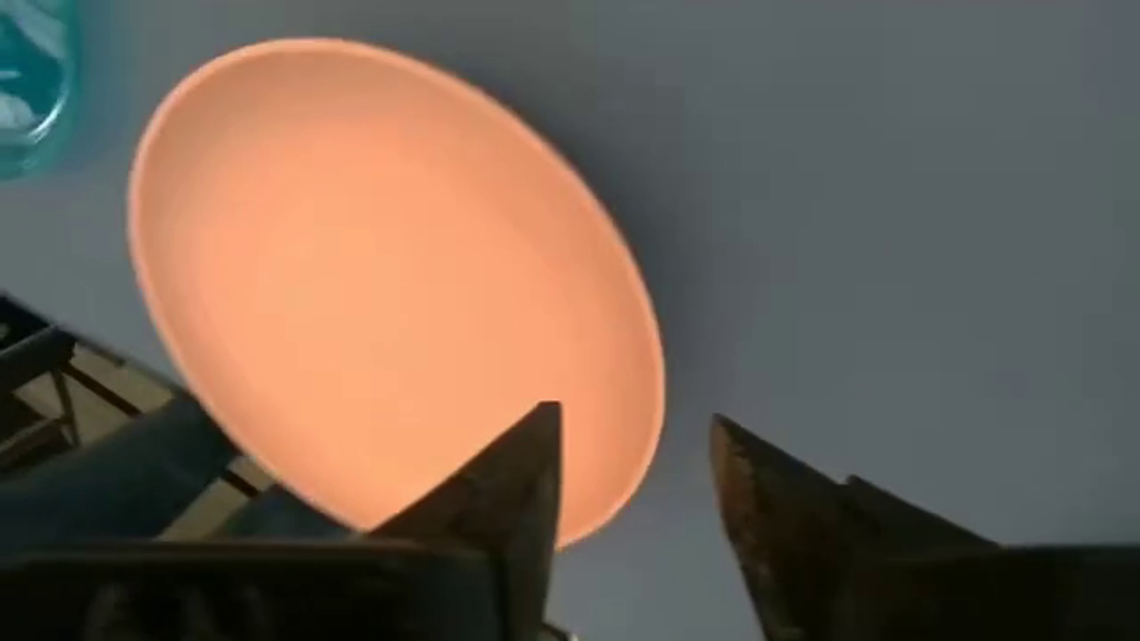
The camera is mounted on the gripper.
- camera depth of the orange plate at (x=394, y=287): 8.3 in
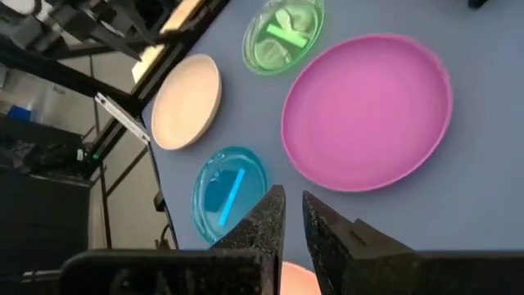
- camera depth of the magenta plate at (x=366, y=113): 12.6 in
